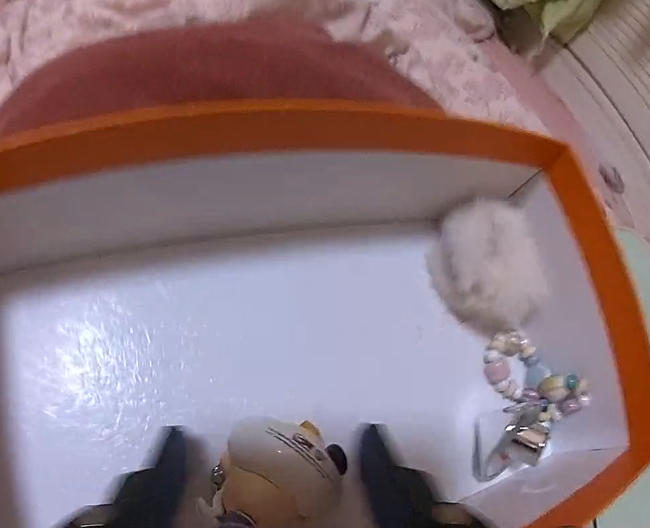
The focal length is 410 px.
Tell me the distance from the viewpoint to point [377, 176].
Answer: 15.9 centimeters
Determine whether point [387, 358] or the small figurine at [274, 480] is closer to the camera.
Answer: The small figurine at [274, 480]
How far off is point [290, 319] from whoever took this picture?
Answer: 15.8 centimeters
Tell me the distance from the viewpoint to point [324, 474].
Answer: 10.6 centimeters
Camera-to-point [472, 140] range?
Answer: 15.0 centimeters
